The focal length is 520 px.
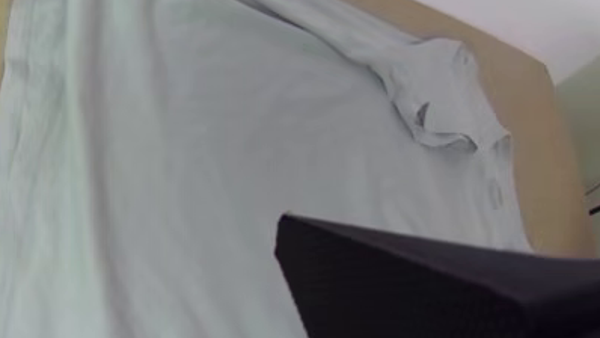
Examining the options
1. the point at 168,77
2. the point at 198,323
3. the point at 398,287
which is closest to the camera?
the point at 398,287

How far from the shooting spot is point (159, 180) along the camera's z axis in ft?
1.208

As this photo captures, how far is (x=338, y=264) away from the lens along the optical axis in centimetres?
9.2

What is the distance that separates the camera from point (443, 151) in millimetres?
612

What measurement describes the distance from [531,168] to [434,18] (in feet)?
0.882

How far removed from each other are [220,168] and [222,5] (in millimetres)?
173

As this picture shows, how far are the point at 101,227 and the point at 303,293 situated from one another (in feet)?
0.879

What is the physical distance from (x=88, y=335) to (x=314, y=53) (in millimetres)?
352

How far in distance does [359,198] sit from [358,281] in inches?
15.71

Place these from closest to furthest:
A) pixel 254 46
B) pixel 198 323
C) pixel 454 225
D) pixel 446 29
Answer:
pixel 198 323 → pixel 254 46 → pixel 454 225 → pixel 446 29

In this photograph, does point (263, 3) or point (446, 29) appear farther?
point (446, 29)

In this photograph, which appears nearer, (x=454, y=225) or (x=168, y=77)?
(x=168, y=77)

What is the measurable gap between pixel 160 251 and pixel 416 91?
1.263ft

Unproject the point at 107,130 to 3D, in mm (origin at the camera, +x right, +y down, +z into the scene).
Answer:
(-138, -27, 358)

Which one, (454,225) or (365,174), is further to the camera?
(454,225)

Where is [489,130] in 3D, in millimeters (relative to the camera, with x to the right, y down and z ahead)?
(269, -43, 698)

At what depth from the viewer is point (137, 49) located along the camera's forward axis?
402mm

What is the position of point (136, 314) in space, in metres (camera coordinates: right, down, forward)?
(-0.104, 0.101, 0.333)

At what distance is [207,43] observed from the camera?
45.0 cm

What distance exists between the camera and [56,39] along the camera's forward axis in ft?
1.181

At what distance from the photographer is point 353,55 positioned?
56.8cm

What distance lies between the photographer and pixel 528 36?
89.0 centimetres

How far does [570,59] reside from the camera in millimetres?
1019
